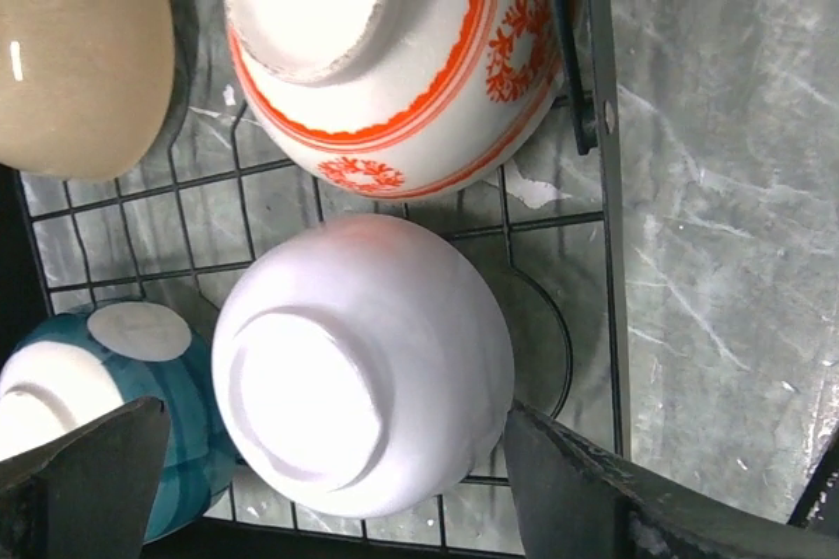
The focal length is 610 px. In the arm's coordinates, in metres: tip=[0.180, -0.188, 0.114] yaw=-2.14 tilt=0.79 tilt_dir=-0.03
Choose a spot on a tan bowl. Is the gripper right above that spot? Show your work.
Tan bowl: at (39, 76)
Spot straight below the gripper: (387, 379)
Offset right in the picture ≈ -0.138 m
Offset up in the picture ≈ 0.093 m
Picture right, in the arm's axes = (cos(yaw), sin(yaw)) = (cos(-2.14), sin(-2.14)) = (-0.539, -0.842)
Picture up, in the arm's axes = (-sin(yaw), cos(yaw)) = (0.842, -0.539)
Move = offset right · picture right + offset up · picture up = -0.138 · (-0.539, -0.842) + 0.093 · (0.842, -0.539) = (0.153, 0.066) m
Goal = tip + move = (0.180, -0.188) + (0.153, 0.066) = (0.333, -0.122) m
Distance to move = √(0.153² + 0.066²) = 0.167 m
Lined up (within 0.02 m)? 0.167 ≥ 0.02, so no
